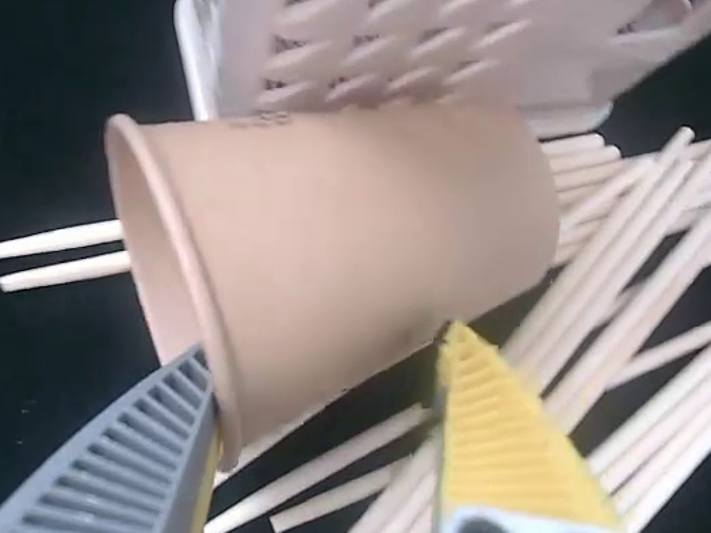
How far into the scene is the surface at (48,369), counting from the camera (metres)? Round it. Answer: 0.16 m
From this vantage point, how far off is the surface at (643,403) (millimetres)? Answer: 202 mm
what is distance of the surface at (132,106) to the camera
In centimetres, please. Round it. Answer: 19 cm
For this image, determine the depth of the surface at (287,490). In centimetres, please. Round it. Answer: 17 cm
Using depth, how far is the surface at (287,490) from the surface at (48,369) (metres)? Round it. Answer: 0.07 m
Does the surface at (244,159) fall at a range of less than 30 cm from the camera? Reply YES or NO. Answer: YES
